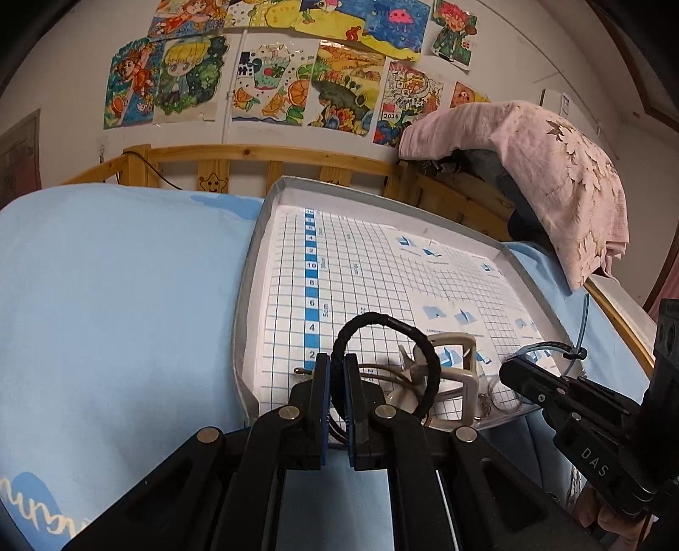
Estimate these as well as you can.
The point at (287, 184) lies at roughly 26.1 cm from the camera.
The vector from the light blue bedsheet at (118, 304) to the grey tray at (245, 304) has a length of 8.5 cm.
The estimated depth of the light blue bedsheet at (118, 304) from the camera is 12.0 cm.
